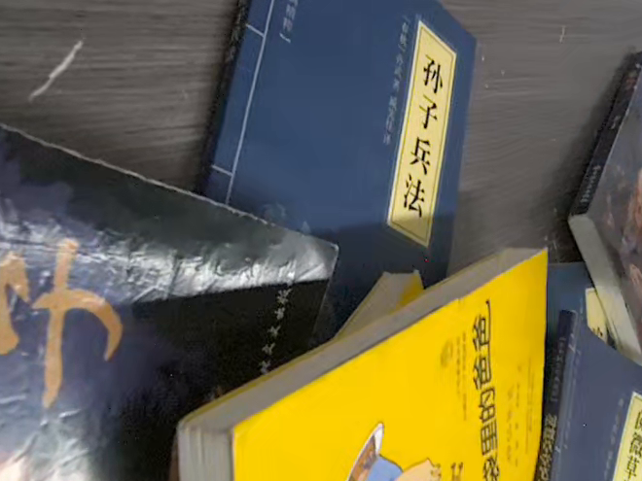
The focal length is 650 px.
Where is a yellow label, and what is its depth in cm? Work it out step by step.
Position in the image: (430, 78)
Edge pixels: (407, 236), (439, 36)
Apparent size = sqrt((439 - 407)^2 + (236 - 36)^2) = 203 px
Actual size ≈ 9.2 cm
Depth = focal length * actual size / apparent size = 650 * 9.2 / 203 = 29.5 cm
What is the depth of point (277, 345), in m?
0.20
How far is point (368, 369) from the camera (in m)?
0.19
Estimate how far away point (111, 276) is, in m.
0.16
